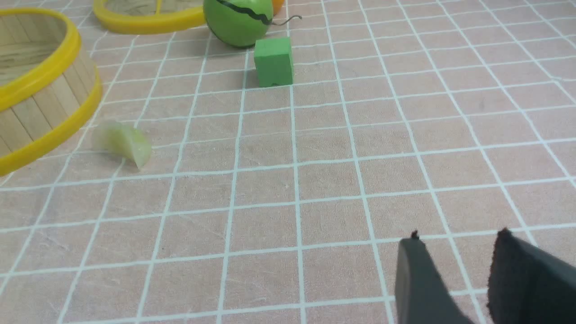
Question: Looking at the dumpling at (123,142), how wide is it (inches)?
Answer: 1.1 inches, roughly.

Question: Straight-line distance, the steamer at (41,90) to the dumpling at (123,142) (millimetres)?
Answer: 84 millimetres

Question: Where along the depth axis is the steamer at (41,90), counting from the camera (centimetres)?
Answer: 34.5 centimetres or so.

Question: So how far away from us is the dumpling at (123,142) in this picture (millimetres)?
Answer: Roughly 340 millimetres from the viewpoint.

